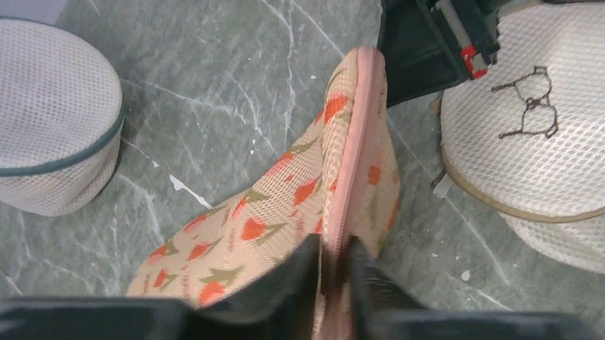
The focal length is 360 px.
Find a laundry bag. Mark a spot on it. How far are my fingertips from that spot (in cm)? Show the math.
Where the fingertips would meet: at (334, 242), depth ≈ 14.9 cm
Laundry bag: at (62, 115), depth ≈ 32.8 cm
Ahead = object depth - fingertip depth = 32.8 - 14.9 = 17.9 cm
Right of the fingertips ≈ -26.1 cm
Down from the fingertips ≈ -9.7 cm
Straight-line distance = √(ahead² + right² + down²) = √(17.9² + (-26.1)² + (-9.7)²) = 33.1 cm
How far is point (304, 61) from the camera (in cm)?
34.6
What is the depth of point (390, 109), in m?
0.316
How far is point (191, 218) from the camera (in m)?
0.362
